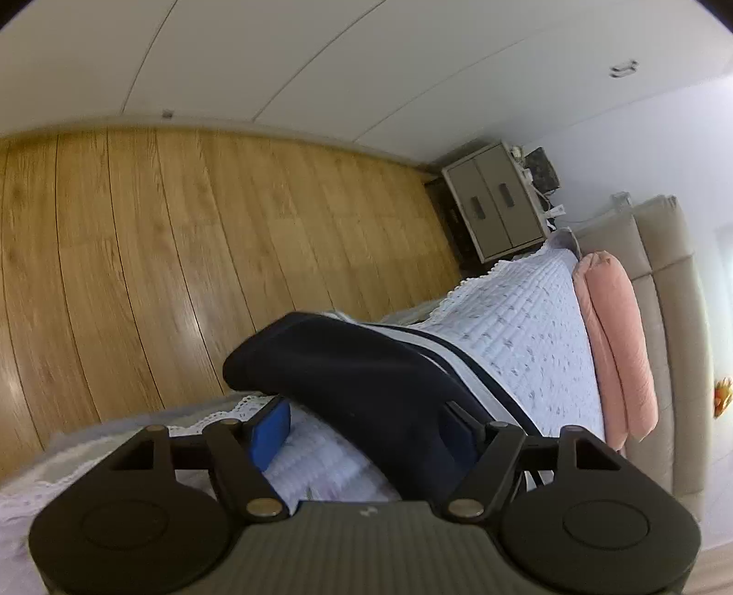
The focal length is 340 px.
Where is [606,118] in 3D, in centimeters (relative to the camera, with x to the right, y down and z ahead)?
(123.3, -96.6, 128.9)

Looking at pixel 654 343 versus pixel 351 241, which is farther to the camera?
pixel 654 343

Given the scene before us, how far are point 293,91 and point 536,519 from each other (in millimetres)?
885

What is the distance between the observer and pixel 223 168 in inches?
30.11

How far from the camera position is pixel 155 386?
513 millimetres

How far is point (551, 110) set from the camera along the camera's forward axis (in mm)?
1197

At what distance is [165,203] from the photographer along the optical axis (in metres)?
0.627

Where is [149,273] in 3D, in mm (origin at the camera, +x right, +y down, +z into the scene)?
(-413, -53, 565)

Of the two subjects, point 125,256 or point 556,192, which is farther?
point 556,192

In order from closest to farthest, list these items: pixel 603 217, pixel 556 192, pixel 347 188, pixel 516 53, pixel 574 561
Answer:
pixel 574 561 → pixel 516 53 → pixel 347 188 → pixel 603 217 → pixel 556 192

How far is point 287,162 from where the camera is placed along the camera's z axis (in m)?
0.945

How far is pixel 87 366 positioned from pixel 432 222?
4.472 feet

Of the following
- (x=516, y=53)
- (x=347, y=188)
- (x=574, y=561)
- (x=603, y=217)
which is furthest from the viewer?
(x=603, y=217)

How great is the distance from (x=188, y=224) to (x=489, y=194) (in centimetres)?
122.3

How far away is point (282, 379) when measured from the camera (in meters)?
0.156

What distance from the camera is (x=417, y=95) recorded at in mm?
906

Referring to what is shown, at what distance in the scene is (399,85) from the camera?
82.9cm

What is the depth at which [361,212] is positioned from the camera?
3.682 ft

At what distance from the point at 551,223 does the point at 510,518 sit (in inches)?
66.14

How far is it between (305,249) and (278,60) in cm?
48.2

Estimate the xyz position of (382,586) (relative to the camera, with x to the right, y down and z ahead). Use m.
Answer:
(0.003, 0.046, 0.041)

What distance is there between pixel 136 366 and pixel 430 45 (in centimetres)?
94.2

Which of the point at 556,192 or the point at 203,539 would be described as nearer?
the point at 203,539
